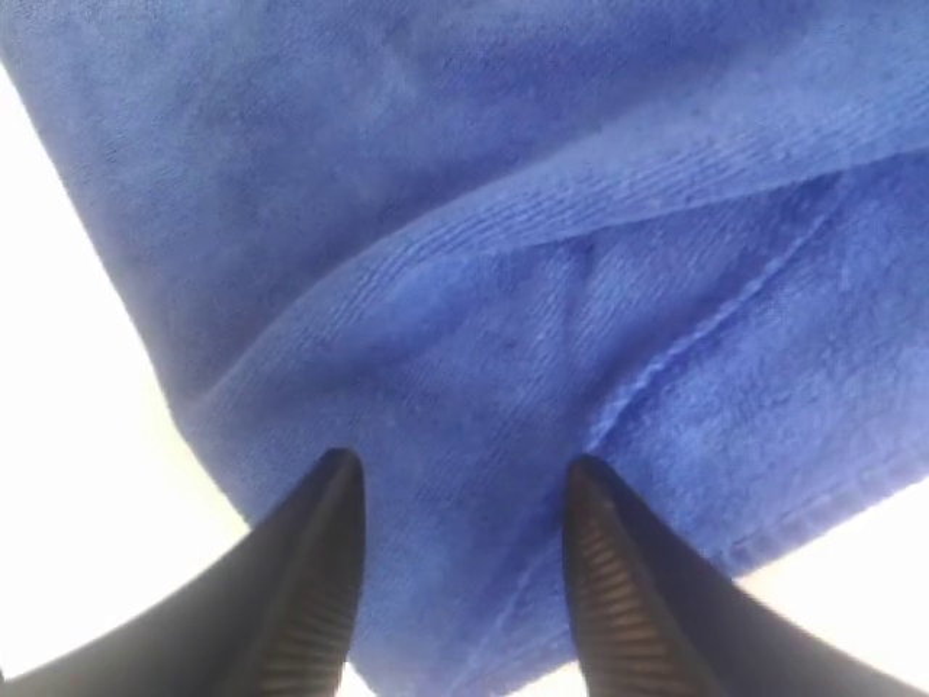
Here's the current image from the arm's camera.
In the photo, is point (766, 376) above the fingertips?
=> yes
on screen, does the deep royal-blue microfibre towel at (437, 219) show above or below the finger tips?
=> above
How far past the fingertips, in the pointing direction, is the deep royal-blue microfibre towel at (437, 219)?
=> about 1.4 centimetres
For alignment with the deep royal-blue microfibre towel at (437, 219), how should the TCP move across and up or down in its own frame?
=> left: 0.3 centimetres; up: 4.6 centimetres
